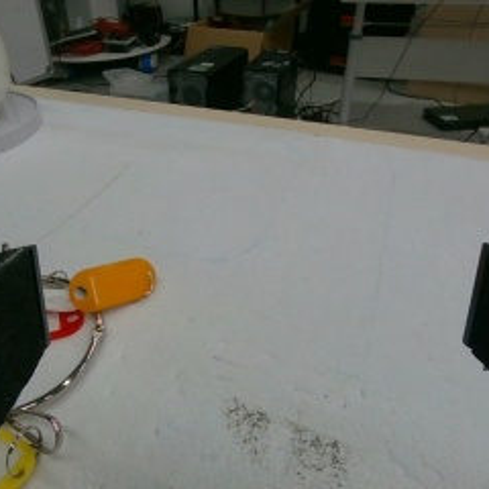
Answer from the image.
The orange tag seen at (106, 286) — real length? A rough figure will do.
approx. 44mm
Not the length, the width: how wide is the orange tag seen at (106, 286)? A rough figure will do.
approx. 20mm
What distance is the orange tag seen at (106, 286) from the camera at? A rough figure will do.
approx. 222mm
